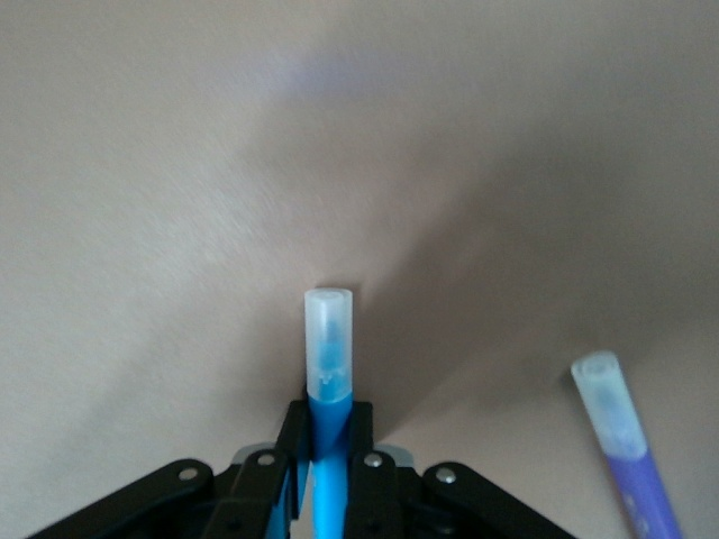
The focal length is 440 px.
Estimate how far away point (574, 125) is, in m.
0.140
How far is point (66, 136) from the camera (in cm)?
14.1
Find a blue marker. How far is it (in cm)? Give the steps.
Pixel: (328, 305)
Edge pixels: (311, 413), (348, 413)
Size in pixels = 348 - 311 = 37 px
True size ~ 1.3 cm
Depth = focal length * true size / size in pixels = 440 * 1.3 / 37 = 15.5 cm
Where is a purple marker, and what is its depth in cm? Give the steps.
Pixel: (598, 373)
Edge pixels: (606, 457), (646, 442)
Size in pixels = sqrt((646 - 606)**2 + (457 - 442)**2) = 43 px
True size ~ 1.5 cm
Depth = focal length * true size / size in pixels = 440 * 1.5 / 43 = 15.3 cm
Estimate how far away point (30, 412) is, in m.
0.161
